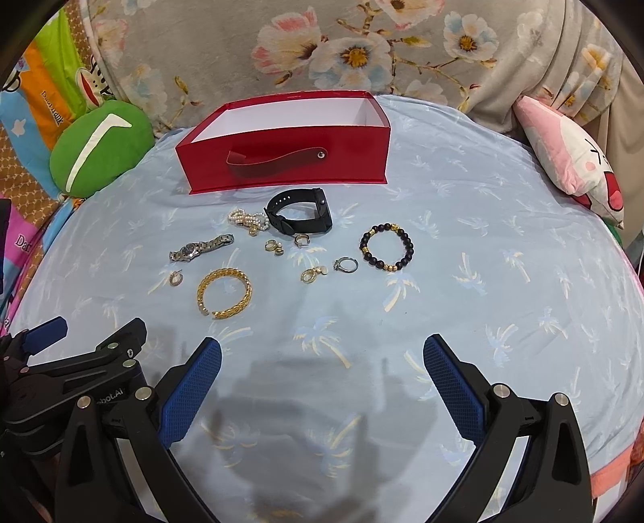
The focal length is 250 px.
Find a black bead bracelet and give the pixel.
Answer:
[387,246]

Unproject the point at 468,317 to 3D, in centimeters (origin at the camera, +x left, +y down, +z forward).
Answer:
(-14.2, 4.6, 21.2)

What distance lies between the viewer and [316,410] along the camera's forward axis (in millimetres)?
170

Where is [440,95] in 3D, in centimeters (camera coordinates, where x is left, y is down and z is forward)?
(-33.4, -49.9, 52.3)

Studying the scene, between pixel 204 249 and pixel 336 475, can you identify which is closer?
pixel 336 475

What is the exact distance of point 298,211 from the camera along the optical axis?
1.046 ft

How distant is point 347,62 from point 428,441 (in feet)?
2.418

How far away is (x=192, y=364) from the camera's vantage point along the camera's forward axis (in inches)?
3.24

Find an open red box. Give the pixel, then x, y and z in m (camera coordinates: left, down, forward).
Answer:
(281, 161), at (0.056, -0.148, 0.311)

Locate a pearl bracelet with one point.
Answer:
(247, 221)

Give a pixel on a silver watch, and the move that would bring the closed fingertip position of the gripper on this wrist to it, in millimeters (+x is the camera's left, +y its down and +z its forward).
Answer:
(199, 247), offset (153, -65, 148)

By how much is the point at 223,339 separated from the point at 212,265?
0.314 feet

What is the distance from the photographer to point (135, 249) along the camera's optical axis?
29.5cm

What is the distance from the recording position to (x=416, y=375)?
0.183 metres

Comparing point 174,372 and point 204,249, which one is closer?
point 174,372

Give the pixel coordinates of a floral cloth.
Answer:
(322,44)

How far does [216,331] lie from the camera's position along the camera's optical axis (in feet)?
0.707

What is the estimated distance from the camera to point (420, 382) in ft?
0.586

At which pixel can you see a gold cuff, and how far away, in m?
[226,293], 0.242 m

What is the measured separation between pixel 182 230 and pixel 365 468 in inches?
13.84

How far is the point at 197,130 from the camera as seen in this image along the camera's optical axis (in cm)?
36.0

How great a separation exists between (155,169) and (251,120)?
0.855 feet

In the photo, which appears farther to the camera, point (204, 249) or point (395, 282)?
point (204, 249)
